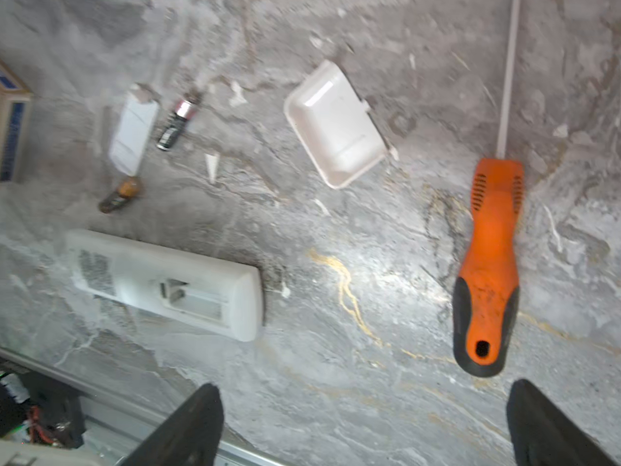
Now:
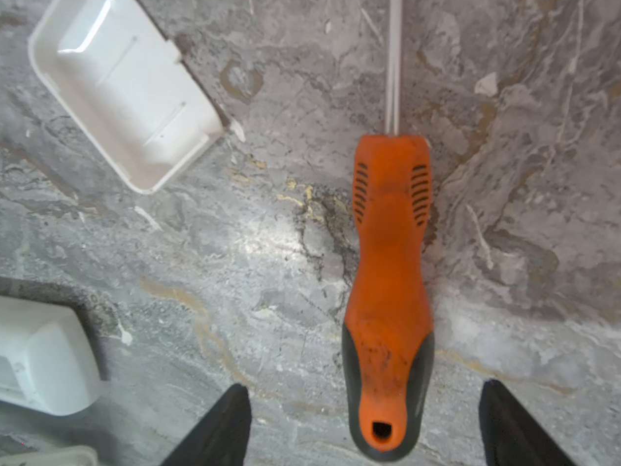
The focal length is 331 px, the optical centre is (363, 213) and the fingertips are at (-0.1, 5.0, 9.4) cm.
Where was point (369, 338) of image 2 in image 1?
[479, 282]
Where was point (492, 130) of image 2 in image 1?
[564, 159]
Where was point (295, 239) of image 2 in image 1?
[421, 225]
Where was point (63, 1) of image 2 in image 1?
[314, 78]
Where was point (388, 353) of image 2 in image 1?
[492, 292]
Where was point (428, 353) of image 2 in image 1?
[515, 302]
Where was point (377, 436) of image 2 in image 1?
[479, 353]
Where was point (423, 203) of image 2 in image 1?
[518, 200]
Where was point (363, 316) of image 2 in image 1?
[476, 268]
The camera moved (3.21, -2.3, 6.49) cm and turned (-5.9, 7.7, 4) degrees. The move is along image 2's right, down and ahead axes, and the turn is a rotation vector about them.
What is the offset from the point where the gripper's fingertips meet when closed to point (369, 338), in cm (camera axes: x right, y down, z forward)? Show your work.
Same point in image 1: (479, 282)
Lens distortion: small
Without the rotation = (479, 282) rotated by (5.9, -7.7, -4) degrees = (433, 239)
Shift in y = 239 - 338 = -99 px
Pixels from centre = 239 - 213 = 26 px
Depth = (focal length × move down - pixels from centre × move ahead) / shift = (331 × (-2.3) - 26 × 6.49) / (-99) = (-761.3 - 168.74) / (-99) = -930.04 / (-99) = 9.4 cm
Right of the camera ≈ 0.2 cm
Down from the camera ≈ 3.3 cm
From the fingertips = (right, down, depth) - fingertips = (0.2, 3.3, 9.4) - (-0.1, 5.0, 9.4) = (0.3, -1.7, 0.0) cm
Would closing now pinch that exact spot? maybe
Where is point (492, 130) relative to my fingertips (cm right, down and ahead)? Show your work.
Same point in image 1: (564, 159)
Lens distortion: small
Without the rotation = (564, 159) rotated by (5.9, -7.7, -4) degrees = (506, 116)
Shift in x = 506 - 492 = 14 px
Pixels from centre = 506 - 363 = 143 px
Depth = (focal length × move right - pixels from centre × move ahead) / shift = (331 × 3.21 - 143 × 6.49) / 14 = (1062.51 - 928.07) / 14 = 134.44 / 14 = 9.6 cm
Right of the camera ≈ 3.8 cm
Down from the camera ≈ -2.2 cm
From the fingertips = (right, down, depth) - fingertips = (3.8, -2.2, 9.6) - (-0.1, 5.0, 9.4) = (3.9, -7.2, 0.2) cm
Would closing now pinch that exact spot? no
